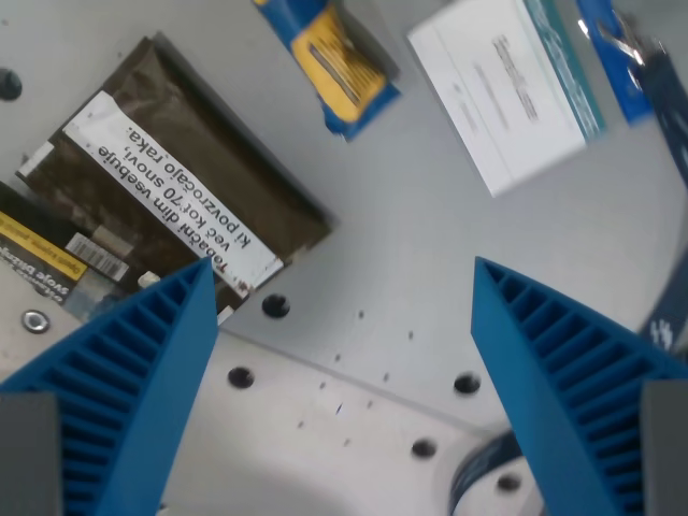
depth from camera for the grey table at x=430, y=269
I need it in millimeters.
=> 405 mm
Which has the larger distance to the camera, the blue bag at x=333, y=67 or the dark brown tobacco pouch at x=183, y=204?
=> The dark brown tobacco pouch
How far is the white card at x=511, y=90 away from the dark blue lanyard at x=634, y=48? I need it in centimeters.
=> 6.5 cm
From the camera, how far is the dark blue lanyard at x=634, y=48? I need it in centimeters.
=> 34.5 cm
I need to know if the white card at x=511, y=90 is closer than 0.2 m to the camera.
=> No
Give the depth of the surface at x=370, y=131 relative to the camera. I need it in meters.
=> 0.369 m
